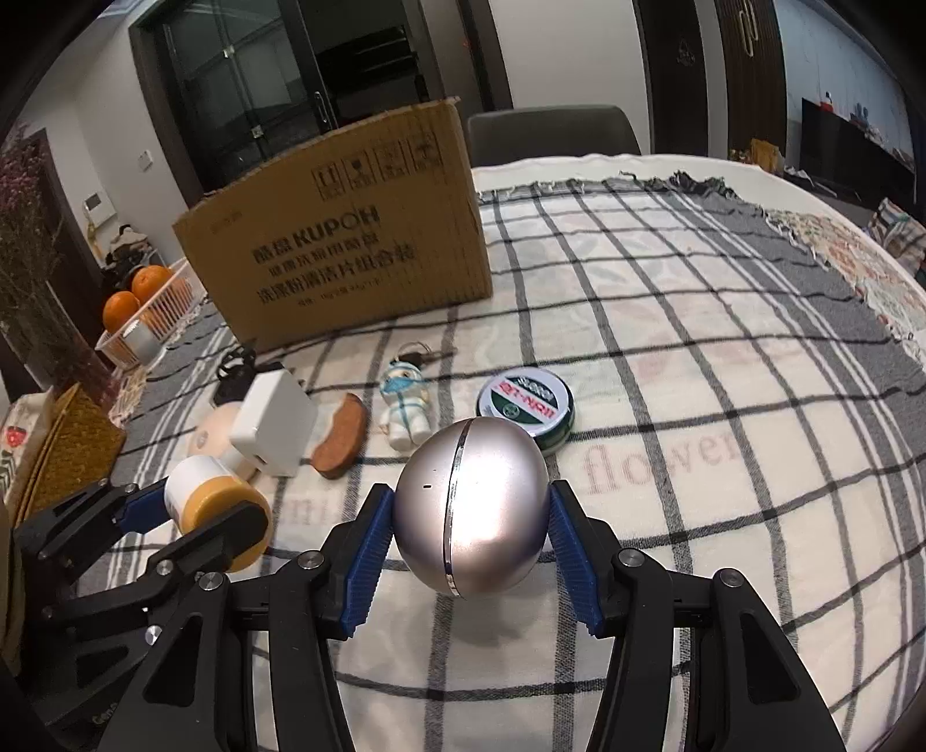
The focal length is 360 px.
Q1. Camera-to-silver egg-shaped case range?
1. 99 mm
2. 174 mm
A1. 1.

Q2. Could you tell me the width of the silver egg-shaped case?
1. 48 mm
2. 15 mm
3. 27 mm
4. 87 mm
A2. 1.

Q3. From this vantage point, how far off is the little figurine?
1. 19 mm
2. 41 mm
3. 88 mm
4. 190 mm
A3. 4.

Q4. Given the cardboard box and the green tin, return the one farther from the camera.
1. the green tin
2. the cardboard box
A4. 2.

